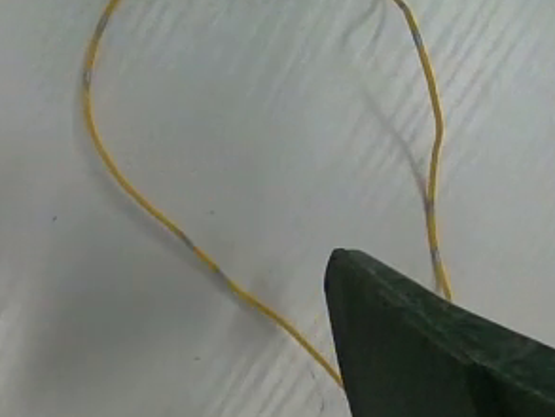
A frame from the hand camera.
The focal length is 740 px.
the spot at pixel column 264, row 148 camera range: 19cm.
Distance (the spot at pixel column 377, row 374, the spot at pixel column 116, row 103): 9cm.
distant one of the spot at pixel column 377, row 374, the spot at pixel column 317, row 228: The spot at pixel column 317, row 228.
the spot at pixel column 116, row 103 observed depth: 18cm.
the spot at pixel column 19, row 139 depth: 17cm.
